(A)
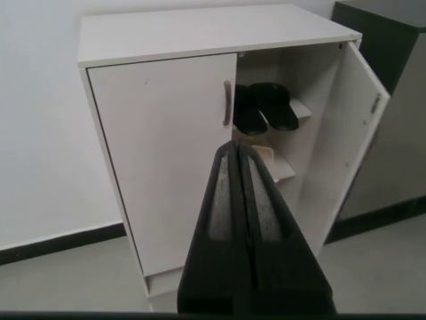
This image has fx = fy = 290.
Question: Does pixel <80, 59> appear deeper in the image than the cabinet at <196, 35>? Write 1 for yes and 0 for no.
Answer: 0

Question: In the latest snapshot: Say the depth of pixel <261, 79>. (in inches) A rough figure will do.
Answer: Around 34in.

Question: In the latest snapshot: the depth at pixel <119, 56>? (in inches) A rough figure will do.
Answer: It's about 17in away.

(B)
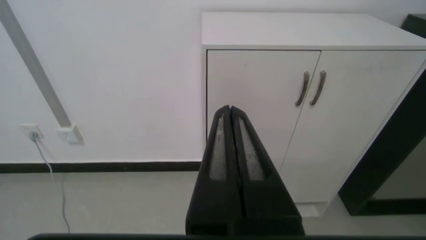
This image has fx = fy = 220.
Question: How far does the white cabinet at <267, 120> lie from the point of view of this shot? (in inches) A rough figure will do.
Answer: 22in from the camera.

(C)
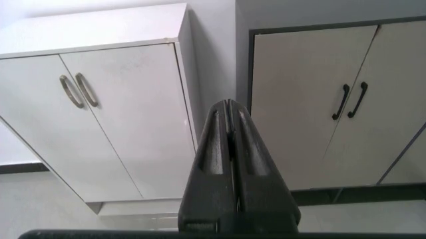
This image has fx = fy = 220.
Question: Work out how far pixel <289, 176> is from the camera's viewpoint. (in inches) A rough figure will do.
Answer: Around 34in.

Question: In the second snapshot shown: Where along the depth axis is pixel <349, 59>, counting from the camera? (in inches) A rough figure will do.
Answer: 19in.

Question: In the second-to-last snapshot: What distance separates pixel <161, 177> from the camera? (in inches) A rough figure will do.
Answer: Its depth is about 42in.

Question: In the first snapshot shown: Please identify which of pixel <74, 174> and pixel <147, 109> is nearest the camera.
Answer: It's pixel <147, 109>.

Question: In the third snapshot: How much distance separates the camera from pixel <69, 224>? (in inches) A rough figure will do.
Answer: Somewhere near 37in.

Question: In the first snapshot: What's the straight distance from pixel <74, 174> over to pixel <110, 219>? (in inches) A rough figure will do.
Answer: About 9in, straight-line.

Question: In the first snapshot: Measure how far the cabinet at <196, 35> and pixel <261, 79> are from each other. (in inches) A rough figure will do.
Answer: About 15in, straight-line.

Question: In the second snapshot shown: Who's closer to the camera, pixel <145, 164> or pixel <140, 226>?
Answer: Pixel <140, 226> is in front.

